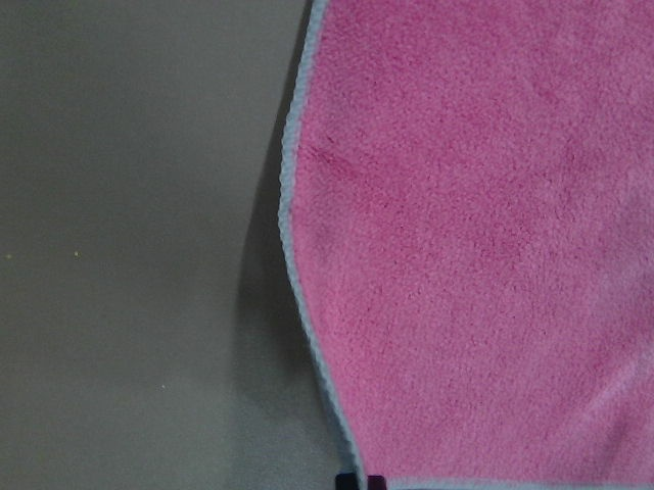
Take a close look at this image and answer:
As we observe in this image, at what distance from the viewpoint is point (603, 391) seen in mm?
229

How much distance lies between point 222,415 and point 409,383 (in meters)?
0.076

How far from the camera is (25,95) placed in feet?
0.490

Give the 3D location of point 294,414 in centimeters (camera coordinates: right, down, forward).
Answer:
(-1.3, 6.8, 19.1)

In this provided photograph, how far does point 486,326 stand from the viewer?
0.676ft

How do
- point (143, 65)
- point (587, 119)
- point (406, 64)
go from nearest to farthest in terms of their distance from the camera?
point (143, 65) → point (406, 64) → point (587, 119)

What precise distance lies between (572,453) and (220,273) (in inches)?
7.44

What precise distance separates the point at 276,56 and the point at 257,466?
6.19 inches

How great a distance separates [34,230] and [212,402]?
8.7 cm

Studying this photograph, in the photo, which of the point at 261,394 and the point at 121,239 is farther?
the point at 261,394

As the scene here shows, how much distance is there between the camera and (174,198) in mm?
166

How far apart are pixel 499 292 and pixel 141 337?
0.146 m

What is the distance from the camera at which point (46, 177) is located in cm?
15.5

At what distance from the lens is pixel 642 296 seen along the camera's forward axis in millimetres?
228

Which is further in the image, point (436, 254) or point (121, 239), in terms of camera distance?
point (436, 254)

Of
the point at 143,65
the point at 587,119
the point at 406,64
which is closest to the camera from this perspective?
the point at 143,65

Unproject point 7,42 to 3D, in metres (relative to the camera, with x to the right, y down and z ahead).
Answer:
(-0.099, -0.064, 0.146)

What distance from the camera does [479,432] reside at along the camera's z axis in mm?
210

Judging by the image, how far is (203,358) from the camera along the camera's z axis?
0.177 meters

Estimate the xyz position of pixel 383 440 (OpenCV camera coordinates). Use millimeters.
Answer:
(24, 81, 199)

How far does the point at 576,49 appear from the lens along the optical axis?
0.200 metres

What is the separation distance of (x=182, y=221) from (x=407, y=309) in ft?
0.306
